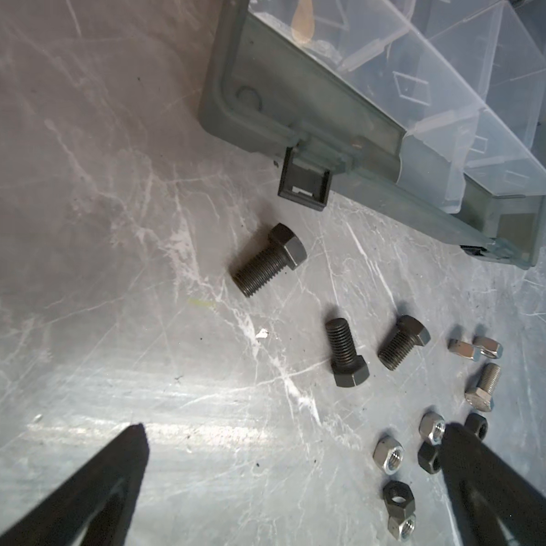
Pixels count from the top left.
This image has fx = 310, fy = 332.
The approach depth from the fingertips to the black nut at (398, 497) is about 4 inches.
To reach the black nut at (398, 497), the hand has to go right.
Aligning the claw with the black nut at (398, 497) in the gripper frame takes 4 inches right and 8 inches down.
